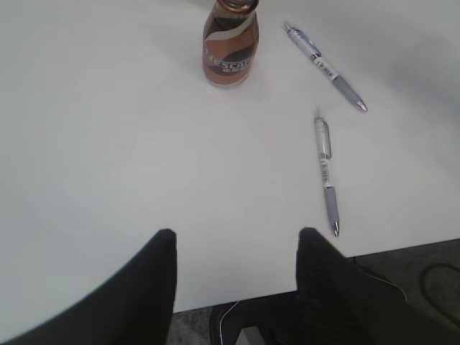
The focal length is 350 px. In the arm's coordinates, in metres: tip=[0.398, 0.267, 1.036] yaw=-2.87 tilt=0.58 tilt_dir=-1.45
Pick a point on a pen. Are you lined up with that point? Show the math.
Pen: pixel (296, 35)
Where the gripper would land: (208, 240)
Gap right in the image ≈ 0.103 m
Gap up in the image ≈ 0.252 m
Image right, in the arm's axes = (cos(yaw), sin(yaw)) = (cos(-2.87), sin(-2.87)) = (-0.963, -0.268)
Image up, in the arm's axes = (-sin(yaw), cos(yaw)) = (0.268, -0.963)
Move = gap right * image right + gap up * image up = 0.103 * (-0.963, -0.268) + 0.252 * (0.268, -0.963) = (-0.032, -0.270) m
Target = tip + move = (0.398, 0.267) + (-0.032, -0.270) = (0.366, -0.003) m
Distance to move = sqrt((-0.032)^2 + (-0.270)^2) = 0.272 m
Lined up (within 0.02 m)? 0.272 >= 0.02, so no
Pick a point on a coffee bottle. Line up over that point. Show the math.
Coffee bottle: pixel (231, 35)
Where the gripper would land: (208, 240)
Gap right in the image ≈ 0.012 m
Gap up in the image ≈ 0.186 m
Image right, in the arm's axes = (cos(yaw), sin(yaw)) = (cos(-2.87), sin(-2.87)) = (-0.963, -0.268)
Image up, in the arm's axes = (-sin(yaw), cos(yaw)) = (0.268, -0.963)
Move = gap right * image right + gap up * image up = 0.012 * (-0.963, -0.268) + 0.186 * (0.268, -0.963) = (0.038, -0.182) m
Target = tip + move = (0.398, 0.267) + (0.038, -0.182) = (0.436, 0.085) m
Distance to move = sqrt(0.038^2 + (-0.182)^2) = 0.186 m
Already lined up (within 0.02 m)? 0.186 >= 0.02, so no
